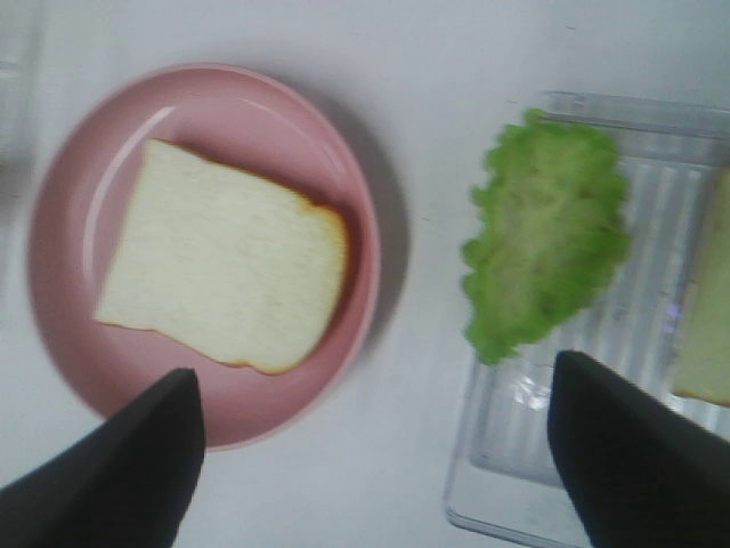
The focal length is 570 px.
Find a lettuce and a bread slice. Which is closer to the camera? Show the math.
Lettuce: at (551, 244), depth ≈ 26.6 cm
Bread slice: at (229, 263), depth ≈ 30.3 cm
Comparison: 26.6 < 30.3
Closer to the camera: lettuce
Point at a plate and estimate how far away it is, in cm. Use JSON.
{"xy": [232, 114], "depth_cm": 31.6}
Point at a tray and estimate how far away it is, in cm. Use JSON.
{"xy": [673, 145], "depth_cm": 27.6}
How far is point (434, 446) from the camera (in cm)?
31.0
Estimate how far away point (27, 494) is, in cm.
7.5
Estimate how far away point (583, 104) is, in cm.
28.4
